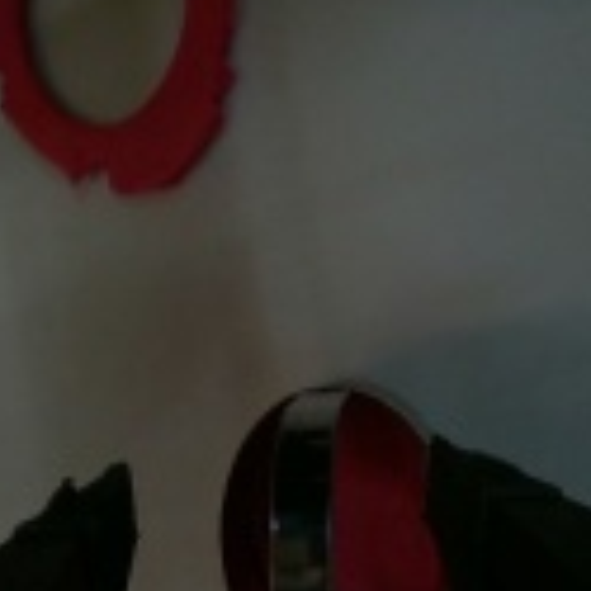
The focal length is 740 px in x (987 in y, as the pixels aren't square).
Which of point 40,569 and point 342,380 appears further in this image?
point 342,380

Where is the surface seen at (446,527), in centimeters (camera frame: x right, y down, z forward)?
(2.8, 3.2, 13.5)

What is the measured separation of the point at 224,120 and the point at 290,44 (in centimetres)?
2.4

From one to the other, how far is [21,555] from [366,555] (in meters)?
0.10

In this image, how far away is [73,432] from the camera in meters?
0.22

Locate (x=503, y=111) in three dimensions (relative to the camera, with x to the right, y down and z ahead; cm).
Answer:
(5.4, -3.5, 20.1)

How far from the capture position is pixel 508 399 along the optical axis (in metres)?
0.20

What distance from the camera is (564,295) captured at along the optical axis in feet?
0.65

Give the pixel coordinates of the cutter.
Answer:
[338, 564]

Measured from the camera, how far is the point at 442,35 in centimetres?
20.5

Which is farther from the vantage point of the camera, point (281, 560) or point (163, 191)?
point (163, 191)

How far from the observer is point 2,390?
0.743ft

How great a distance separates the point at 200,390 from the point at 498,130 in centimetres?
9.7

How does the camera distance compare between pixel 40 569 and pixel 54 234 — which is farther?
pixel 54 234

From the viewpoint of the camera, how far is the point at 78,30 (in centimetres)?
22.5

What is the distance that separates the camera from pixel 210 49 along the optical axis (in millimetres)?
214

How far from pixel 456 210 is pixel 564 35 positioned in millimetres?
42

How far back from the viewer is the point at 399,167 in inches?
8.10
